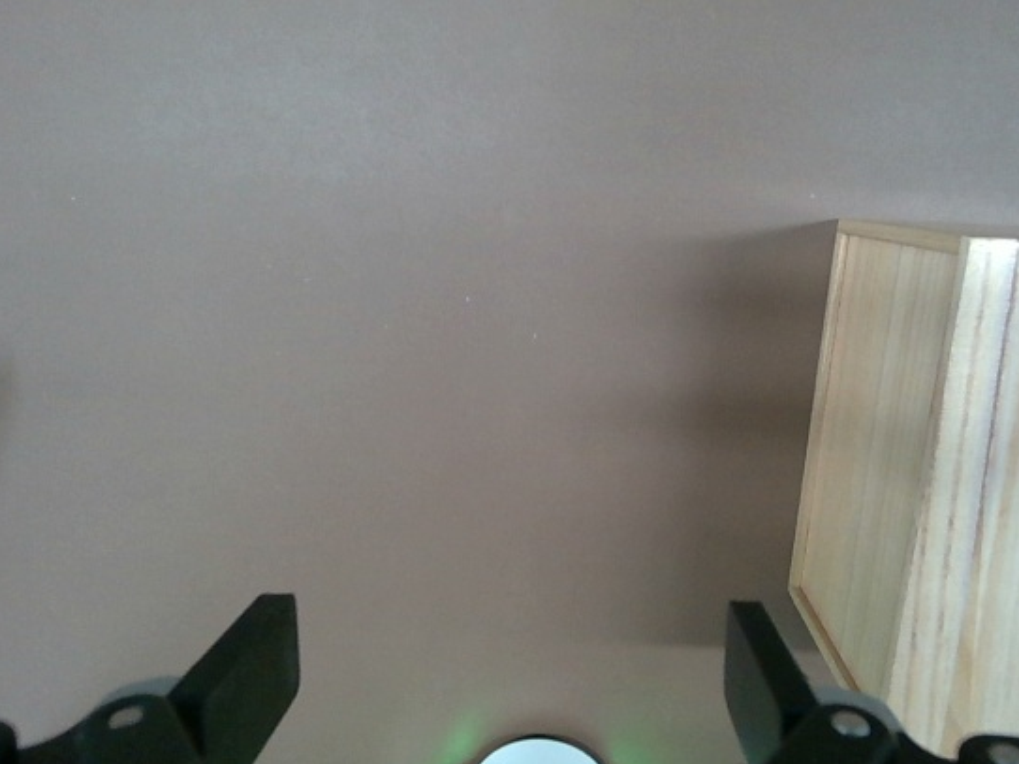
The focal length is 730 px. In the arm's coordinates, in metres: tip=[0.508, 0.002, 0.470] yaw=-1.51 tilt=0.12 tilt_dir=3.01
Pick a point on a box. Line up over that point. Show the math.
Box: at (993, 509)
Where the gripper would land: (559, 328)
Offset right in the image ≈ 0.268 m
Offset up in the image ≈ -0.084 m
Image right, in the arm's axes = (cos(yaw), sin(yaw)) = (cos(-1.51), sin(-1.51)) = (0.061, -0.998)
Image up, in the arm's axes = (-sin(yaw), cos(yaw)) = (0.998, 0.061)
Move = offset right × image right + offset up × image up = 0.268 × (0.061, -0.998) + (-0.084) × (0.998, 0.061) = (-0.067, -0.273) m
Goal = tip + move = (0.508, 0.002) + (-0.067, -0.273) = (0.441, -0.271) m
Distance to move = √((-0.067)² + (-0.273)²) = 0.281 m
Lined up before moving (within 0.02 m)? 0.281 ≥ 0.02, so no
